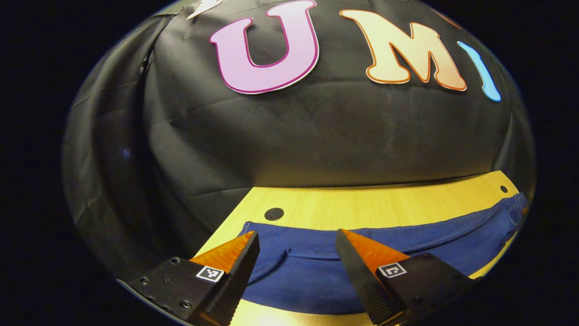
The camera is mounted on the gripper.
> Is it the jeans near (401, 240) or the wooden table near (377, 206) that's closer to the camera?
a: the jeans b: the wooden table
a
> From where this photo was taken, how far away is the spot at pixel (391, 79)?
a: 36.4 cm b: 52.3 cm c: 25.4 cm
c
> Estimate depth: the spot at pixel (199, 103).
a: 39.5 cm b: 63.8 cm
a
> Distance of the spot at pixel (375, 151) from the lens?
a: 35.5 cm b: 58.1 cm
a
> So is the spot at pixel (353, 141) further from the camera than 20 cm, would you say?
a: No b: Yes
b
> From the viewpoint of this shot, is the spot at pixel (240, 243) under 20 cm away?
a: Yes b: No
a
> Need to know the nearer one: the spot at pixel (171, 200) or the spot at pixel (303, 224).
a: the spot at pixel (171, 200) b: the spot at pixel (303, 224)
b
